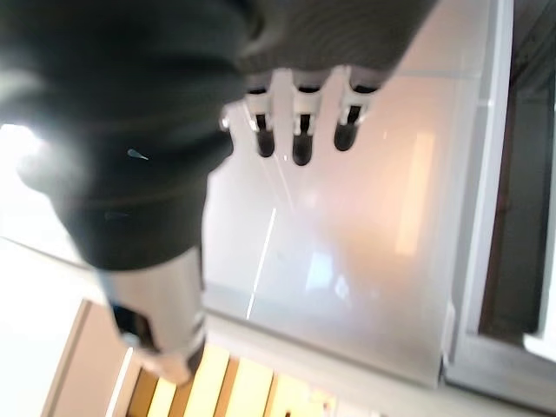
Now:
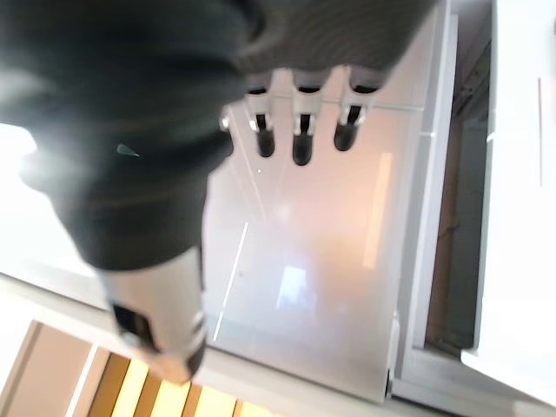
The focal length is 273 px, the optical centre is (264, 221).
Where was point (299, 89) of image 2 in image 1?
on the gripper
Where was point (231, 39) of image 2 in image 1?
on the gripper
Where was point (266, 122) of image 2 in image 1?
on the gripper
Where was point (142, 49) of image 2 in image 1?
on the gripper
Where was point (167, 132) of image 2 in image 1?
on the gripper
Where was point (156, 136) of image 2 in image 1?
on the gripper
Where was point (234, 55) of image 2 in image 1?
on the gripper
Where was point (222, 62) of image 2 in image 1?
on the gripper
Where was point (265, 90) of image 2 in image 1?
on the gripper
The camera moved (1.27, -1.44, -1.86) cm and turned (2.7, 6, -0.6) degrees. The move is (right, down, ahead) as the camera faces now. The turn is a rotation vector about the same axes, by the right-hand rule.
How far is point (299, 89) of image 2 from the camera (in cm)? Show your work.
In image 1: it moves with the camera, so can't triangulate
Depth ≈ 15.3 cm
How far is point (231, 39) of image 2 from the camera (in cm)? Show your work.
In image 1: it moves with the camera, so can't triangulate
Depth ≈ 5.2 cm
